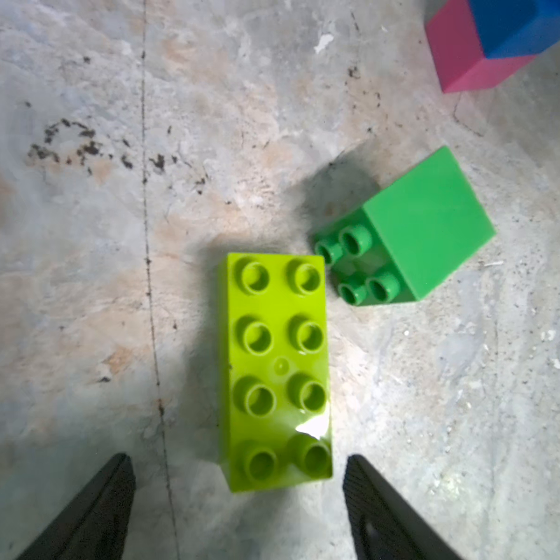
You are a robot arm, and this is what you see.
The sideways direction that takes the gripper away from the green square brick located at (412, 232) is left.
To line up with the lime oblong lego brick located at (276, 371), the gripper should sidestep right.
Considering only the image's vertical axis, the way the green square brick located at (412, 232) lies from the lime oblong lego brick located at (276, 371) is up.
